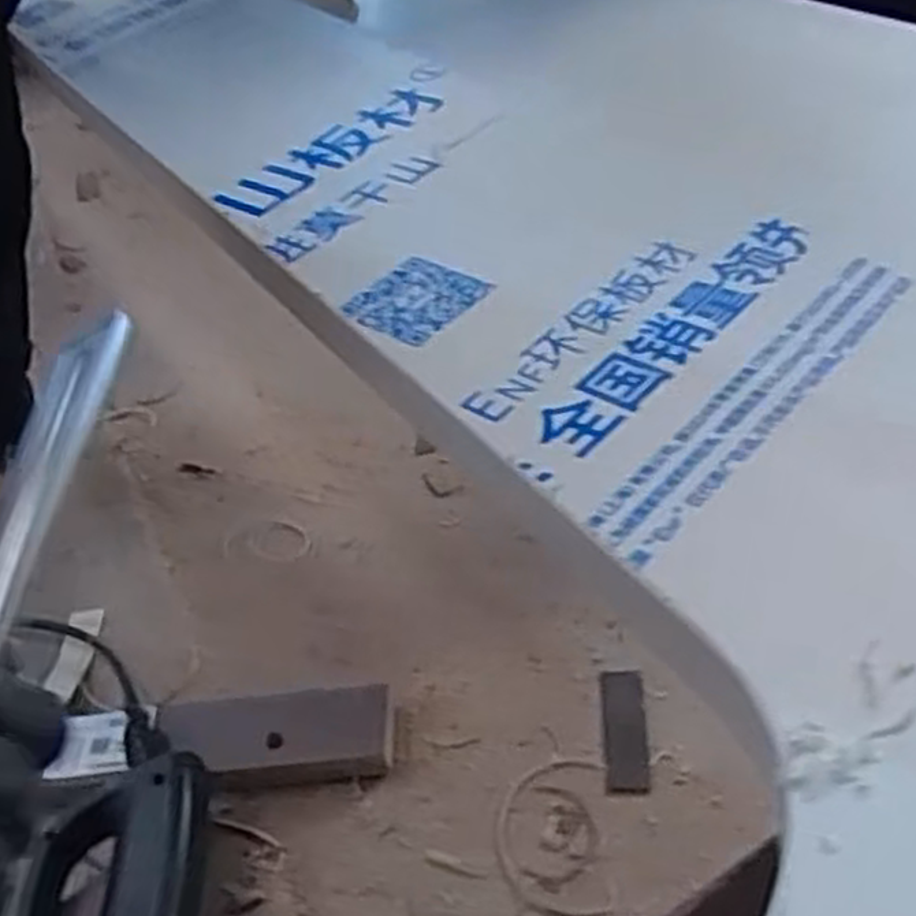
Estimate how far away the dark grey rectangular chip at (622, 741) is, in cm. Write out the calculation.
Edge pixels: (619, 670), (629, 795)
Physical span ≈ 6.9 cm
Span in pixels = sqrt((629 - 619)^2 + (795 - 670)^2) = 125 px
Focal length ≈ 1050 px
Distance = focal length * physical span / span in pixels = 1050 * 6.9 / 125 = 58.0 cm
